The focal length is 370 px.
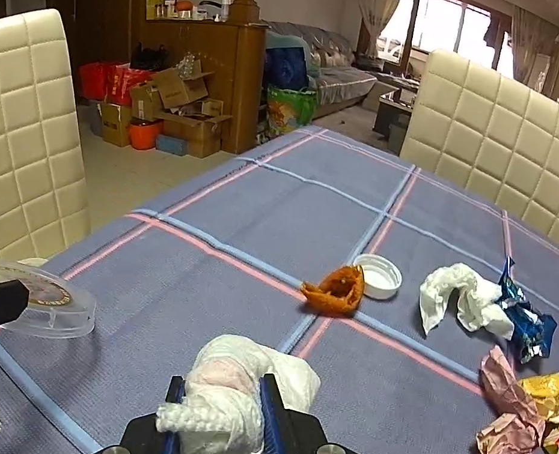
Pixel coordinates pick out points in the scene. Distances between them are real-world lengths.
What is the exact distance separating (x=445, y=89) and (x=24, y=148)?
2.292 feet

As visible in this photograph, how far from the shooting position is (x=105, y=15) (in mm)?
2251

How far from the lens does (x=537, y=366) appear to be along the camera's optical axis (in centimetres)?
23.3

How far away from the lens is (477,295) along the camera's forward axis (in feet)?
0.81

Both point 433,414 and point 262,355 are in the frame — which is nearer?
point 262,355

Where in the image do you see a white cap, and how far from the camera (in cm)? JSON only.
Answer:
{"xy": [380, 275], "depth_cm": 27.6}

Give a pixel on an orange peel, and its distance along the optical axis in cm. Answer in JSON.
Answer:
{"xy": [333, 289], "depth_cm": 25.4}

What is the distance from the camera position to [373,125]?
3.64m

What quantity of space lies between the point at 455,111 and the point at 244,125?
1881 mm

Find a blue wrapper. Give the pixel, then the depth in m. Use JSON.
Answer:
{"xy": [526, 319], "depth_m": 0.245}

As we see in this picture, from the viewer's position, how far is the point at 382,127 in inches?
126.41

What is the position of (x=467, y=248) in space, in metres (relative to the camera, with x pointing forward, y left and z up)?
(0.359, -0.202, -0.015)

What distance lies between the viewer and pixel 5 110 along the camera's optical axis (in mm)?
420

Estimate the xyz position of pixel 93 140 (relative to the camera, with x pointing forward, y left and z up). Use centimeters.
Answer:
(235.6, 128.6, 66.4)

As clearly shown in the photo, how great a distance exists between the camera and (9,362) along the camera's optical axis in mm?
158

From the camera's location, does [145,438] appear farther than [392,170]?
No

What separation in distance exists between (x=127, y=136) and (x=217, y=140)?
1.995 ft

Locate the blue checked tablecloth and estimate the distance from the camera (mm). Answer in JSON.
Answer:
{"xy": [344, 220], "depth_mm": 347}

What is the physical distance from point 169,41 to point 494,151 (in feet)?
7.38

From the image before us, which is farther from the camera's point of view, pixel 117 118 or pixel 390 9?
pixel 390 9

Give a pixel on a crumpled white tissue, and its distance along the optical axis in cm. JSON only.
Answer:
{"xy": [240, 412], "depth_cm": 9.4}

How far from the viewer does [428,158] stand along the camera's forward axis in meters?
0.63
